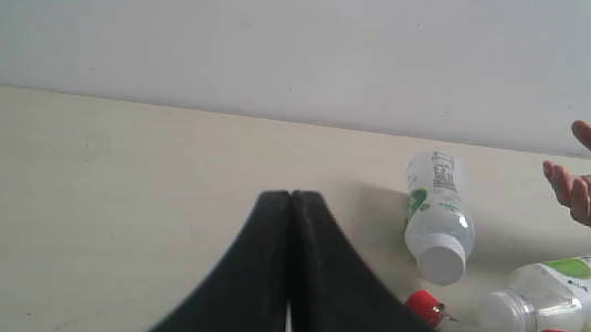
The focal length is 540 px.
Q1. How far must I push the gripper forward so the fingertips line up with the bottles at pixel column 438, row 216 in centimeters? Number only.
A1. 29.9

Q2. Left or right: where is the bottles at pixel column 438, row 216 relative to the jaws?
A2. right

